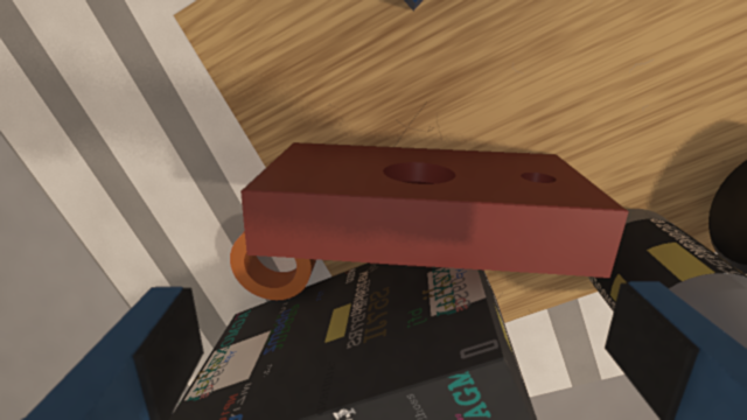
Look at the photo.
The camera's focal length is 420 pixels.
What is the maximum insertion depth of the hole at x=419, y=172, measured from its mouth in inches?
0.4 inches
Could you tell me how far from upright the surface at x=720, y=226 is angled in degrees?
0 degrees
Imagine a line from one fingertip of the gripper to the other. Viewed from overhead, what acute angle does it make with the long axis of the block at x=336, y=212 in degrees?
2 degrees
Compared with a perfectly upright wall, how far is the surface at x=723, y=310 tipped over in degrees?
31 degrees
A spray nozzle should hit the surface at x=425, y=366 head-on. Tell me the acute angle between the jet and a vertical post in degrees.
90 degrees
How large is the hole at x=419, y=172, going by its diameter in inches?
1.3 inches
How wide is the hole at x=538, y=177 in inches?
0.6 inches
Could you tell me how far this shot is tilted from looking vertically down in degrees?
23 degrees
